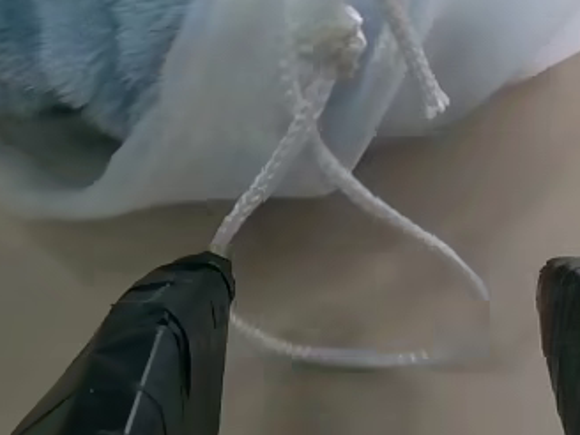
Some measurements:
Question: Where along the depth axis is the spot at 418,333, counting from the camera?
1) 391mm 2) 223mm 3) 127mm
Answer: 3)

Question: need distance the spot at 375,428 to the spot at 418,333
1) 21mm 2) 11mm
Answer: 1)

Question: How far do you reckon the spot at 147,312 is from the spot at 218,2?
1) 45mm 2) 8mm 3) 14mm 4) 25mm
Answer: 1)

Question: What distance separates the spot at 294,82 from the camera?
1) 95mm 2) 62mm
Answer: 1)

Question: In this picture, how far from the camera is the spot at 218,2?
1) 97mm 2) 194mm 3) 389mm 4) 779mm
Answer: 1)

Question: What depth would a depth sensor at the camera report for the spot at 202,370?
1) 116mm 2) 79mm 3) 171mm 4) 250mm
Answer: 2)

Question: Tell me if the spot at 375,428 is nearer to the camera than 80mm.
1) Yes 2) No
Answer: 2)

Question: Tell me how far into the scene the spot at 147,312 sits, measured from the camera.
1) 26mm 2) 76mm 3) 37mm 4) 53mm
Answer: 2)

